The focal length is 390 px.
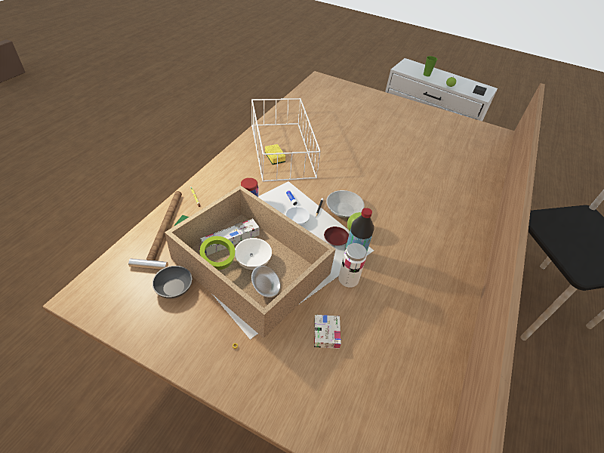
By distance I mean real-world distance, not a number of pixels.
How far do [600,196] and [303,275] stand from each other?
5.261 ft

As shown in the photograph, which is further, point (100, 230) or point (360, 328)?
point (100, 230)

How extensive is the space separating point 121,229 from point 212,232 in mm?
1108

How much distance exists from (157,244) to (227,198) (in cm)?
26.2

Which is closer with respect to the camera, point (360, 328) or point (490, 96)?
point (360, 328)

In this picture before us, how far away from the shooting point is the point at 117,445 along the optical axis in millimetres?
1447

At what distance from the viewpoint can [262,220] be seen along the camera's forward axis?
1311 millimetres

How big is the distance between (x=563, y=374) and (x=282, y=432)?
4.991 feet

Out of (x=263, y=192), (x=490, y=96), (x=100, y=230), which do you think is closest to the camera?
(x=263, y=192)

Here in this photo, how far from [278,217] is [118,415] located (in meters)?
1.026

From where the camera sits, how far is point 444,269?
129.1cm

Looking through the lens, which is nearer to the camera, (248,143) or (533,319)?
(248,143)

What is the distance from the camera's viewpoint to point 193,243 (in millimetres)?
1257

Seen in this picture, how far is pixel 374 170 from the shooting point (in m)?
1.633

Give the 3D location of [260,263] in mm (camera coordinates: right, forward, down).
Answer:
(-131, 1235, 117)

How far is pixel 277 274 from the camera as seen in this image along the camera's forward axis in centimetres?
121.8

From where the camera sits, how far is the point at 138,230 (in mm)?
1301

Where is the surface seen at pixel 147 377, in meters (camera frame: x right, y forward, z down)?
(-0.637, 1.626, 0.621)

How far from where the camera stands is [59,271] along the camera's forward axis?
1946mm

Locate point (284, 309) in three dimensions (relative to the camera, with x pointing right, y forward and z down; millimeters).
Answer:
(-48, 1077, 226)

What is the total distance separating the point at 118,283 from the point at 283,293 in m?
0.504

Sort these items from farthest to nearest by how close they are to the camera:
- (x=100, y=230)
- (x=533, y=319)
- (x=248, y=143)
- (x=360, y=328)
(x=100, y=230) → (x=533, y=319) → (x=248, y=143) → (x=360, y=328)

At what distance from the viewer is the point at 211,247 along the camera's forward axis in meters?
1.231
